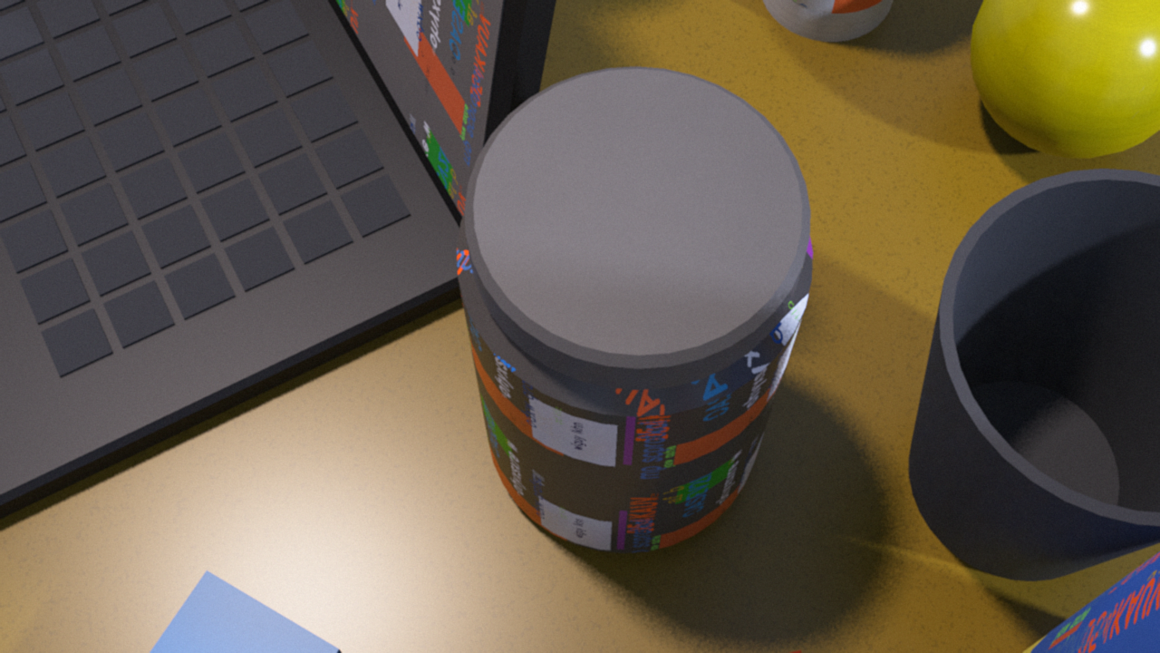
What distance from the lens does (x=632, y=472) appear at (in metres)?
0.317

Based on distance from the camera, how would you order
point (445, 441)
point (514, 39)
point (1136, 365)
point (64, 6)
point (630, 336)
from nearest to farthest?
point (630, 336)
point (514, 39)
point (1136, 365)
point (445, 441)
point (64, 6)

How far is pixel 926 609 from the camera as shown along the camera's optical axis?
37.8cm

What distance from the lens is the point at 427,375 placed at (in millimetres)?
408

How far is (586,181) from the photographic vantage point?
0.940 ft

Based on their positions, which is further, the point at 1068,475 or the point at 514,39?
the point at 1068,475

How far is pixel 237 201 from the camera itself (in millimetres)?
418

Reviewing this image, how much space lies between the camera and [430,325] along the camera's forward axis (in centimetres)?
41.5

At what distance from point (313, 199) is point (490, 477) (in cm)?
10.2

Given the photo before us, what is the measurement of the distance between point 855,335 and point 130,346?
0.213 metres

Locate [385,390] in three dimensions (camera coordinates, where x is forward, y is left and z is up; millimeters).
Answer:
(406, 57, -19)

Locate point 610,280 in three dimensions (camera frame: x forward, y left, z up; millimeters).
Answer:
(277, -6, 9)

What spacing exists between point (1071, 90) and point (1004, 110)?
0.024 metres

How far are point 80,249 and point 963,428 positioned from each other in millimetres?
261

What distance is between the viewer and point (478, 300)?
0.294 m

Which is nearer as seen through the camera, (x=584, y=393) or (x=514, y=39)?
(x=584, y=393)

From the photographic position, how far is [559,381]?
11.26 inches

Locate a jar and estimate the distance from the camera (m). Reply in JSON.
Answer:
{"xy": [632, 300], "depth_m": 0.275}
